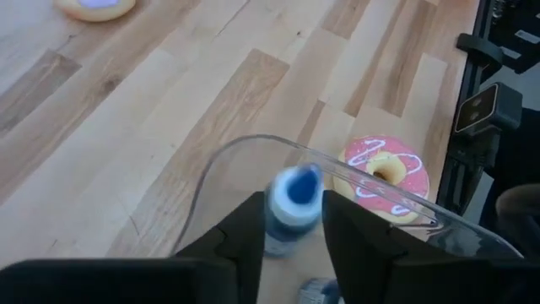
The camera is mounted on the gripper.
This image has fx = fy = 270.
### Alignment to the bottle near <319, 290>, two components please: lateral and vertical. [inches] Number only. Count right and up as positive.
+1.0, -4.3

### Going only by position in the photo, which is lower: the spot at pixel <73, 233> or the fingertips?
the spot at pixel <73, 233>

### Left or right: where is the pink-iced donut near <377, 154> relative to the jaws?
right

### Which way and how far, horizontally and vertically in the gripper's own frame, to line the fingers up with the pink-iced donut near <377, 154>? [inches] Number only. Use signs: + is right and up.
+3.2, -1.0

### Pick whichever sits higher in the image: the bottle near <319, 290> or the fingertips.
the fingertips

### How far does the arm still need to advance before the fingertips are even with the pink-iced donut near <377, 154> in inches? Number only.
4.9

